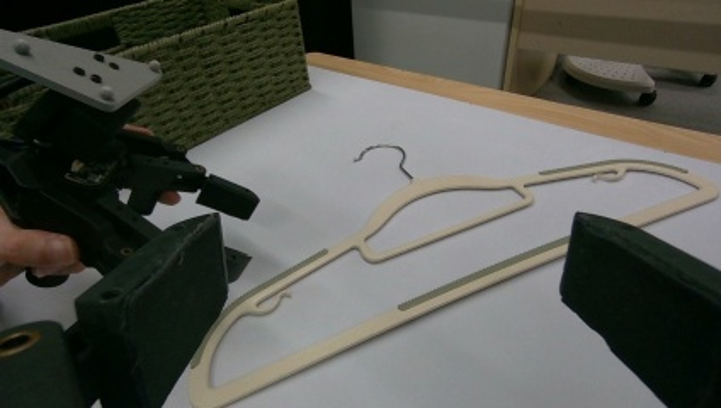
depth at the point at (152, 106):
0.393 m
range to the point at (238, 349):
0.233 m
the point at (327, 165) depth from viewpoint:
0.382 m
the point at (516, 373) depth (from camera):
0.205 m
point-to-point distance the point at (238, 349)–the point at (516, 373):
0.167 m
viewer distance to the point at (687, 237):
0.264 m
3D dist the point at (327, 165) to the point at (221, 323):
0.191 m
